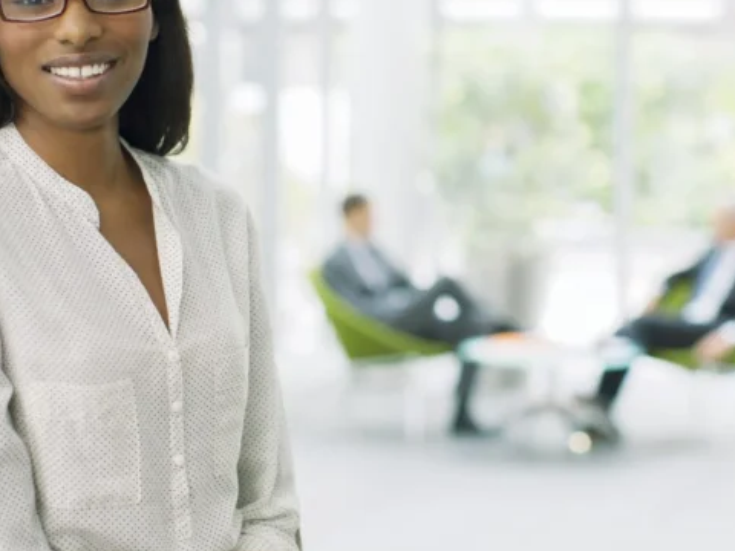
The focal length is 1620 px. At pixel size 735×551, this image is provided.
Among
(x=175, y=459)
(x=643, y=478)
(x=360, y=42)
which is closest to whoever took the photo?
(x=175, y=459)

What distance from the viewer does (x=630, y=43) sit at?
12.0 m

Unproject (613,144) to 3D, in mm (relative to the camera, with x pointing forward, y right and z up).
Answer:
(12102, 1845, 982)

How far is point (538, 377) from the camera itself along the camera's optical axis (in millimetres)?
10936

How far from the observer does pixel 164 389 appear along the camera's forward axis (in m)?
1.45

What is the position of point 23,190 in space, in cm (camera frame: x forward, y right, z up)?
(144, -30, 8)

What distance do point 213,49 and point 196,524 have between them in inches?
390

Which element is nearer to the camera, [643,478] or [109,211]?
[109,211]

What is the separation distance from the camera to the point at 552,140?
12.3 meters

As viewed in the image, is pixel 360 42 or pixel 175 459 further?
pixel 360 42

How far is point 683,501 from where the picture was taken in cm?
747

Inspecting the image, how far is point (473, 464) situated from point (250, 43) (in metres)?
4.46

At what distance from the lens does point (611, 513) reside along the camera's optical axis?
7.20 metres

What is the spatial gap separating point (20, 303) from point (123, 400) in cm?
12

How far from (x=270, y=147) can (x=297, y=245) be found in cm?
84

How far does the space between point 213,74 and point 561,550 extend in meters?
5.58

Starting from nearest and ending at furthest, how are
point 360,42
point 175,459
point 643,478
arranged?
point 175,459 → point 643,478 → point 360,42

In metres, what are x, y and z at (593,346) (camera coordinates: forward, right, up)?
(8.69, 1.21, -0.38)

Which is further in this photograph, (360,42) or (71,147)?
(360,42)

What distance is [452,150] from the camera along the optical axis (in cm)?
1255

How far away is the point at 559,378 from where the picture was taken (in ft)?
35.4

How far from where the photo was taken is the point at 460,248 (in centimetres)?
1255

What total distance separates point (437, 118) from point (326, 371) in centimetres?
227
